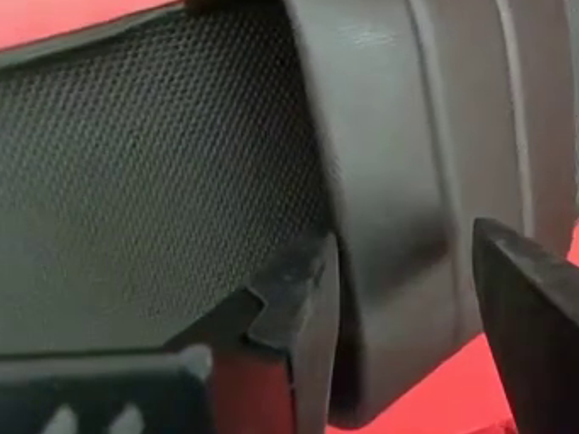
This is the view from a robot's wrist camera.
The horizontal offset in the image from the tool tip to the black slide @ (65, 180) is 0.08 m left.
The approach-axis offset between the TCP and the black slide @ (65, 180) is 0.02 m.
